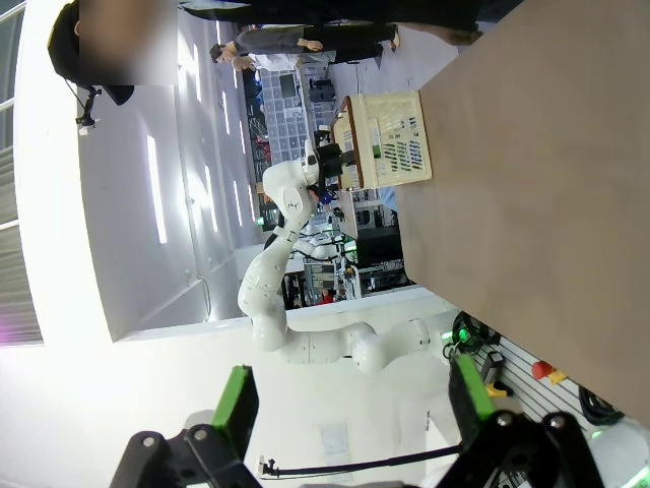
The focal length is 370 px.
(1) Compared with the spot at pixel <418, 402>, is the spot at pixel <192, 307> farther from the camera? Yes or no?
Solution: Yes.
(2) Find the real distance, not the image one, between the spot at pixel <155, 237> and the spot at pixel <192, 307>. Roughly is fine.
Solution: They're about 3 feet apart.
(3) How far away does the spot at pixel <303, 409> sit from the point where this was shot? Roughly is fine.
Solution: Roughly 7 feet from the viewpoint.
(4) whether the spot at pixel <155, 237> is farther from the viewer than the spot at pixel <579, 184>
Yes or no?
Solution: Yes.
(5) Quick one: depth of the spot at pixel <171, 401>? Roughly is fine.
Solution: About 7 feet.
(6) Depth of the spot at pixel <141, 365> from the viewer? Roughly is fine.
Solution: 7 feet from the camera.
